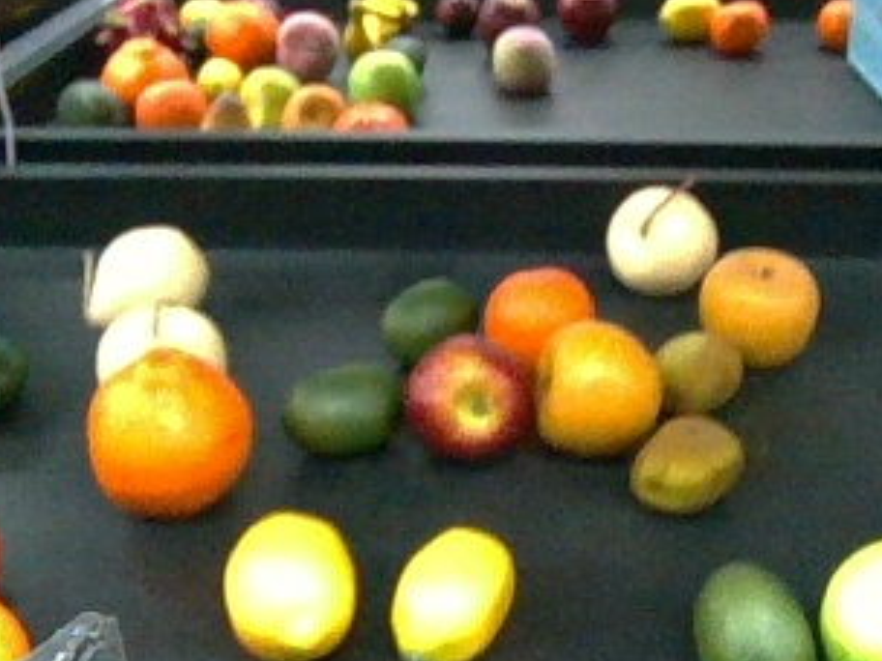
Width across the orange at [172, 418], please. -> around 9.5 cm
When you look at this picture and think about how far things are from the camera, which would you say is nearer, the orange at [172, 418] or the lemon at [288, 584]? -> the lemon
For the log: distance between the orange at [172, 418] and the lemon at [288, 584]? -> around 14.9 cm
